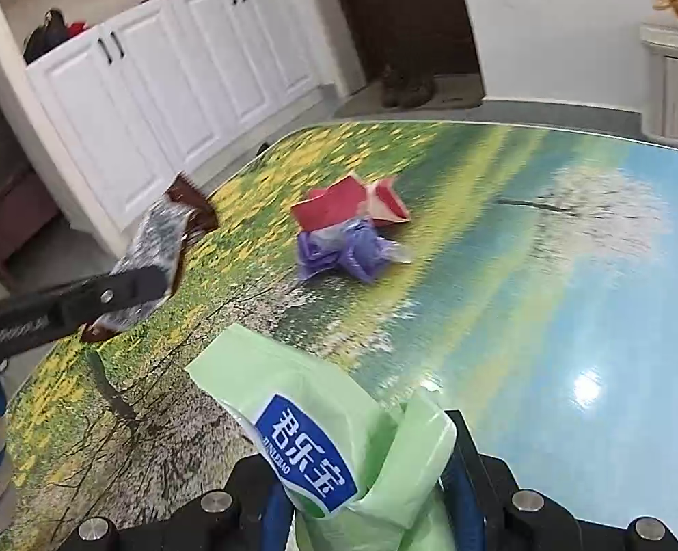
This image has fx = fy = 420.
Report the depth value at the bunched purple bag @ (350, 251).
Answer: 24.4 centimeters
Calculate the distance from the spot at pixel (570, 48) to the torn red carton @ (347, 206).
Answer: 129.3 centimeters
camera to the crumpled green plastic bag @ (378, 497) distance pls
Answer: 7.8 centimeters
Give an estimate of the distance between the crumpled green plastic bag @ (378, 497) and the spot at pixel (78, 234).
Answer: 262.6 centimeters
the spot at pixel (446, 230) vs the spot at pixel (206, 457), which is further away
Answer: the spot at pixel (446, 230)
